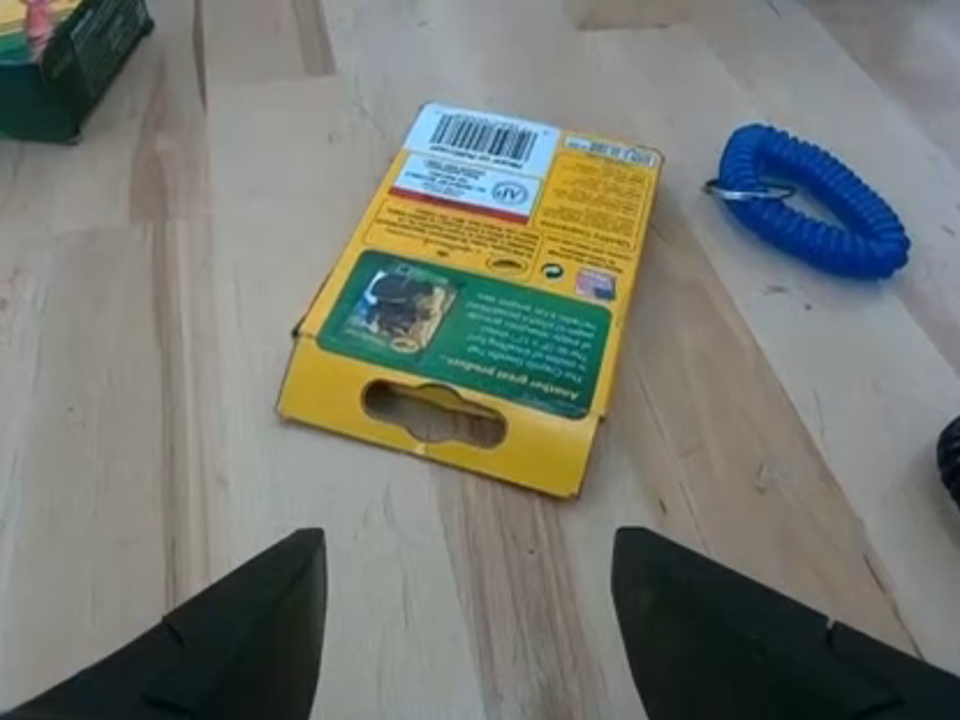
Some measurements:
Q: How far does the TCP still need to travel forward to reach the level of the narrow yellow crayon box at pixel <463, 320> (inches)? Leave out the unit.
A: 2.9
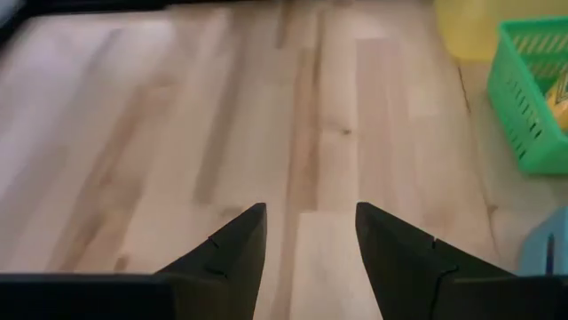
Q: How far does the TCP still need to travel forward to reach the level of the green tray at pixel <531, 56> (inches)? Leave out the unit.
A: 5.8
